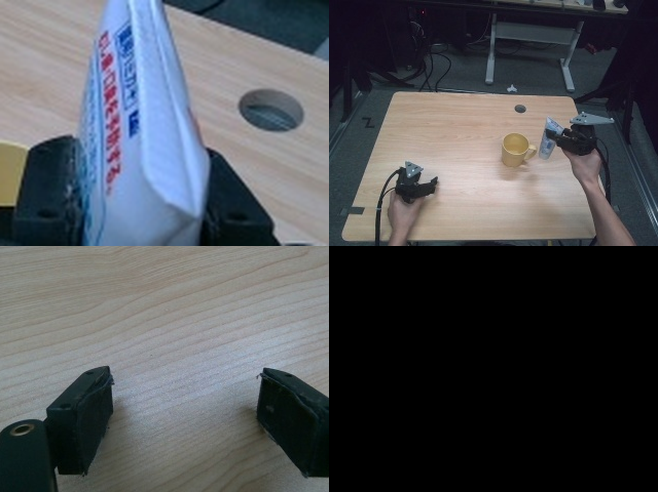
Tell me if the point at x=15, y=64 is nearer to the camera than 700 millimetres.
Yep
Tell me if the point at x=308, y=50 is nearer to the camera than 900 millimetres.
Nope
Tell me if the point at x=109, y=163 is nearer to the camera than 57 millimetres.
Nope
Tell me if the point at x=106, y=244 is nearer to the camera than 160 millimetres.
Yep
Tell me if the point at x=69, y=64 is nearer to the camera than 340 millimetres.
Nope
